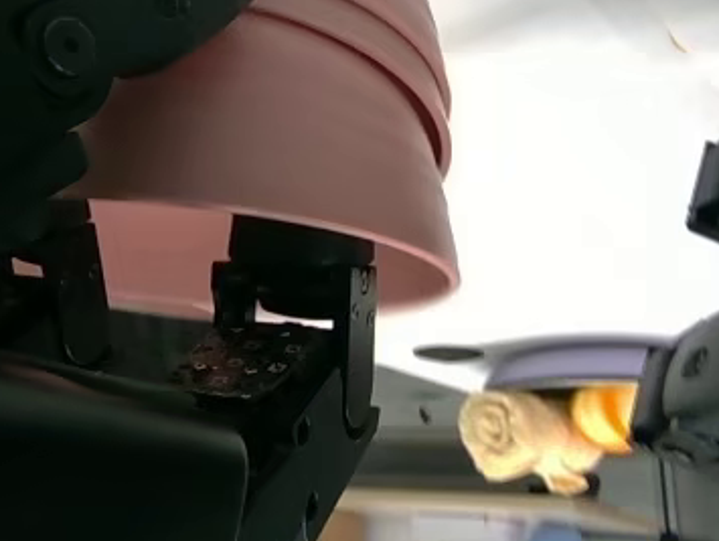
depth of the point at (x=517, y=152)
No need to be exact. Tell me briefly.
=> Along the camera's viewing axis, the point at (x=517, y=152) is 37 centimeters out.
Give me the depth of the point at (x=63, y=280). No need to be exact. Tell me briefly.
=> The point at (x=63, y=280) lies at roughly 12 centimeters from the camera.
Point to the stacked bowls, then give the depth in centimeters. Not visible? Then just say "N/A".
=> (x=308, y=124), 13 centimeters
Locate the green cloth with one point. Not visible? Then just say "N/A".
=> N/A
